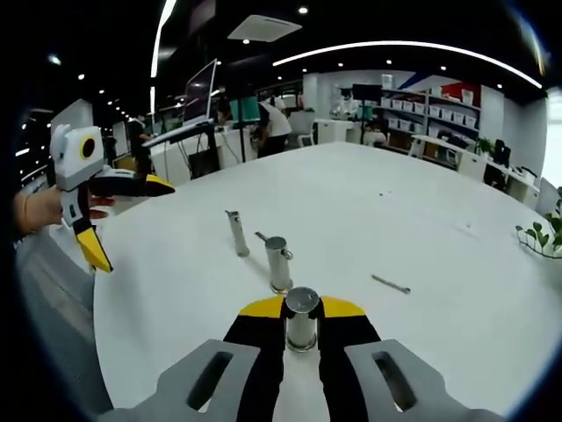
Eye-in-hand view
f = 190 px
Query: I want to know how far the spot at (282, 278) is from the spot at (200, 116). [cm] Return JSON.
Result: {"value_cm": 67.9}
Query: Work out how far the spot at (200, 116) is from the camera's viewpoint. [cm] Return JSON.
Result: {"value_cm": 57.2}
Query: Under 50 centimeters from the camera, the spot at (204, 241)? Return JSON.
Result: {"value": true}
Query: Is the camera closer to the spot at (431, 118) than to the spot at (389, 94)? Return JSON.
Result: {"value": true}
